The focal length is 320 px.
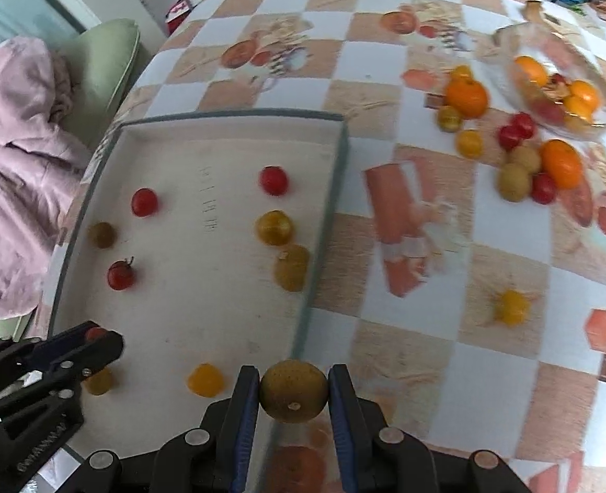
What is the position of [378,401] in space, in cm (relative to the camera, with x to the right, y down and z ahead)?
(4.7, 9.2, 17.5)

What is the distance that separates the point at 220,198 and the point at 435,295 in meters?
0.168

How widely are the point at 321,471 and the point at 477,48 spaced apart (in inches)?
15.68

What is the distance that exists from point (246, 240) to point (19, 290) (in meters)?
0.553

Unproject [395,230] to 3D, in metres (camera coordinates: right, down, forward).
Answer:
(0.061, -0.012, 0.208)

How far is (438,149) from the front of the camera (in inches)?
8.71

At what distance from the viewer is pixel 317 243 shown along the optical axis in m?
0.182

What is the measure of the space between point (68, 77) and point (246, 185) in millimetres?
689

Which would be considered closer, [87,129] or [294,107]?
[294,107]

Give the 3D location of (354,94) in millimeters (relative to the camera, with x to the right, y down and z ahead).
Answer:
(44, -132, 253)

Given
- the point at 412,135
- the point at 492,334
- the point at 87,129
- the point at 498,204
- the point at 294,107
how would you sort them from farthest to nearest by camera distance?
the point at 87,129 > the point at 294,107 > the point at 412,135 > the point at 498,204 > the point at 492,334

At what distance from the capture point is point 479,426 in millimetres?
155

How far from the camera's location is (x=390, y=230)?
0.209 meters

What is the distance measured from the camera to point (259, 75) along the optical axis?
28.6cm

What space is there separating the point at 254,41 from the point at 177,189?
0.201 m

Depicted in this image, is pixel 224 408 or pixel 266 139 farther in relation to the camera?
pixel 266 139

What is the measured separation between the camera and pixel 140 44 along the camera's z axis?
0.658m

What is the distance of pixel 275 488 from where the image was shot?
16.7cm

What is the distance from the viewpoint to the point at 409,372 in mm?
177

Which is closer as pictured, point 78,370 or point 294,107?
point 78,370

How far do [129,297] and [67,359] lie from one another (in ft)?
0.326

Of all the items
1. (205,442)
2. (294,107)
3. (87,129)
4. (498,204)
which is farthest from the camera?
(87,129)

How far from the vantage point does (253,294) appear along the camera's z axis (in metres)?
0.209
